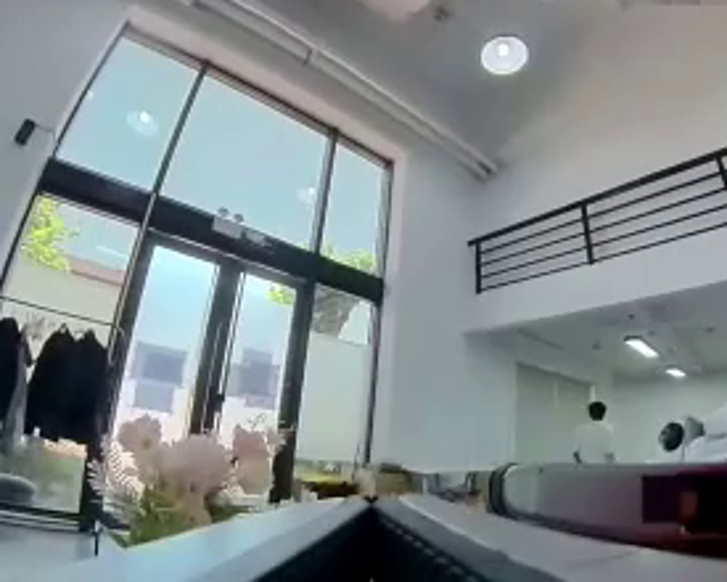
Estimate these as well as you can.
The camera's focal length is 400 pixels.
In this image, pixel (448, 64) is behind pixel (574, 17) by roughly 2.9ft.
Pixel (699, 281) sits 9.7ft from the camera.
The distance separating pixel (329, 170) and pixel (448, 64) is roughly 7.7ft.
